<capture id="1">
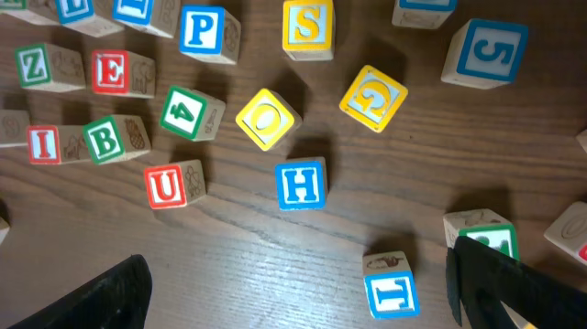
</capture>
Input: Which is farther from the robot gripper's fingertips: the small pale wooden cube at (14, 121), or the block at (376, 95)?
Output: the small pale wooden cube
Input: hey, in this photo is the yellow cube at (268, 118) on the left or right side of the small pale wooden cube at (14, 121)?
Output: right
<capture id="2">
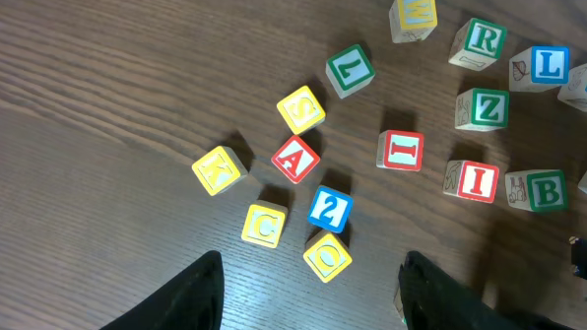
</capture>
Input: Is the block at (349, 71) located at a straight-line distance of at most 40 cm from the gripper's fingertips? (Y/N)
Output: Y
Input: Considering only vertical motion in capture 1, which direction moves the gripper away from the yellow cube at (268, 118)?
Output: down
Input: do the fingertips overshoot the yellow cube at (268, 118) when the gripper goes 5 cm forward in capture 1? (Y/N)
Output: N
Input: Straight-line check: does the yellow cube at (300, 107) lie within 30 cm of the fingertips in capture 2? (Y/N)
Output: Y
